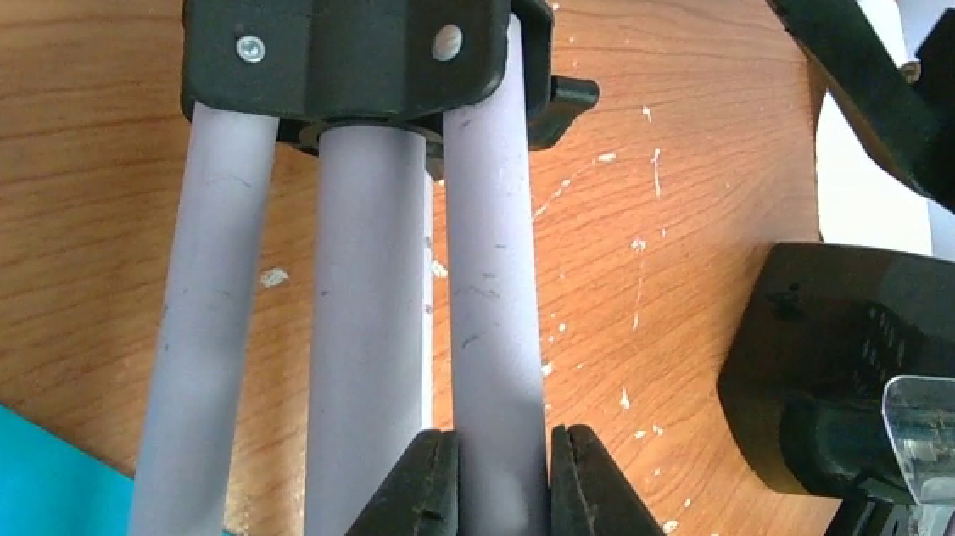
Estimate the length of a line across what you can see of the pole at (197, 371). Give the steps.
True span: about 1.2 cm
Endpoints: (155, 366), (242, 378)
Apparent span = sqrt((242 - 155)^2 + (378 - 366)^2) = 88 px
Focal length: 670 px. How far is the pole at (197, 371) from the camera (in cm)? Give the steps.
Distance from the camera = focal length * true span / apparent span = 670 * 1.2 / 88 = 9.1 cm
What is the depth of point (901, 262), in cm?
28.1
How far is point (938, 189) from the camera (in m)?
0.151
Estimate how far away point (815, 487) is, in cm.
29.7
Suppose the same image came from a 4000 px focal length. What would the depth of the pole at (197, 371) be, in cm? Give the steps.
Distance from the camera = focal length * true span / apparent span = 4000 * 1.2 / 88 = 54.5 cm
